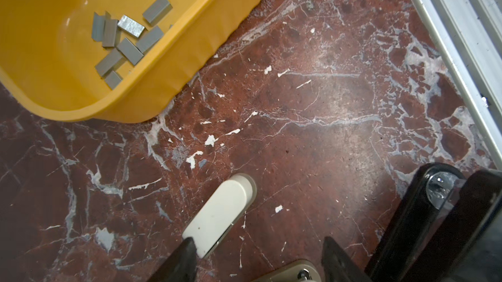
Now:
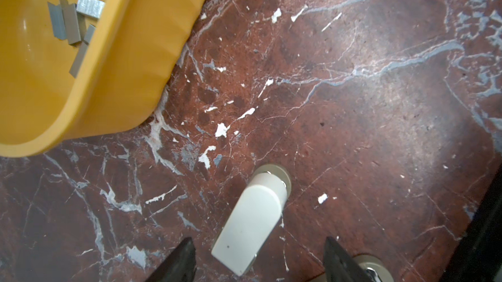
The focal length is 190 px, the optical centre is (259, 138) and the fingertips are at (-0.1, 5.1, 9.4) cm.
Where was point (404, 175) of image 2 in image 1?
[339, 200]
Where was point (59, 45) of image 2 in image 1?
[91, 44]
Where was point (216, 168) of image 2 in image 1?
[199, 169]
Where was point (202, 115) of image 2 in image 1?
[197, 126]
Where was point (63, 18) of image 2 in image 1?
[103, 27]
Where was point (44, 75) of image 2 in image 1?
[70, 63]
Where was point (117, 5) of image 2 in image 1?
[171, 38]
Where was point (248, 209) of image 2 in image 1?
[222, 198]
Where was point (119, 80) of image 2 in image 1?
[149, 85]
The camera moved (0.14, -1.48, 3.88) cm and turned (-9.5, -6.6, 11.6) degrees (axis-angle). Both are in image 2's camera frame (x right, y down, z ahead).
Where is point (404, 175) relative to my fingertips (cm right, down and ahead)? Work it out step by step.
In image 1: (339, 200)
Lens distortion: small
Without the rotation = (339, 200) rotated by (9.5, 6.6, -11.6) degrees = (371, 150)
Shift in x = 371 - 404 = -33 px
Pixels from centre = 371 - 259 = 112 px
Depth = (focal length × move right - pixels from centre × move ahead) / shift = (190 × 0.14 - 112 × 3.88) / (-33) = (26.6 - 434.56) / (-33) = -407.96 / (-33) = 12.4 cm
Right of the camera ≈ 9.5 cm
Down from the camera ≈ 2.2 cm
From the fingertips = (right, down, depth) - fingertips = (9.5, 2.2, 12.4) - (-0.1, 5.1, 9.4) = (9.6, -2.9, 3.0) cm
Between the fingers? no
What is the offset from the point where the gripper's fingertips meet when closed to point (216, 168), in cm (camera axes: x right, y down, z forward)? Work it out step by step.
In image 1: (199, 169)
Lens distortion: small
Without the rotation = (199, 169) rotated by (9.5, 6.6, -11.6) degrees = (227, 146)
Shift in y = 146 - 168 = -22 px
Pixels from centre = 146 - 138 = 8 px
Depth = (focal length × move down - pixels from centre × move ahead) / shift = (190 × (-1.48) - 8 × 3.88) / (-22) = (-281.2 - 31.04) / (-22) = -312.24 / (-22) = 14.2 cm
Right of the camera ≈ -3.2 cm
Down from the camera ≈ 2.0 cm
From the fingertips = (right, down, depth) - fingertips = (-3.2, 2.0, 14.2) - (-0.1, 5.1, 9.4) = (-3.1, -3.1, 4.8) cm
Between the fingers? no
